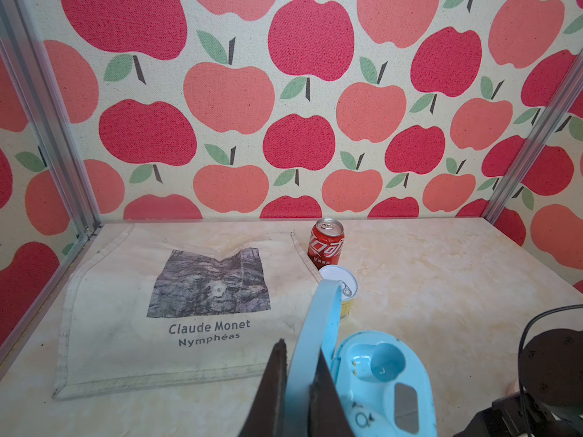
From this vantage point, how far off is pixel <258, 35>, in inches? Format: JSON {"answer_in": 18.9}
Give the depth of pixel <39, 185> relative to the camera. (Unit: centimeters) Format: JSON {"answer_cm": 47.3}
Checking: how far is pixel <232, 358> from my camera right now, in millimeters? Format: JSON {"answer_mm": 347}
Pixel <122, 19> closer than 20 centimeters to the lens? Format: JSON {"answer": false}
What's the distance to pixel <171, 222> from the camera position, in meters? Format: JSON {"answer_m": 0.630}
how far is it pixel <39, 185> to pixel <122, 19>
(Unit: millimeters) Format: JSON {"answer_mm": 326}
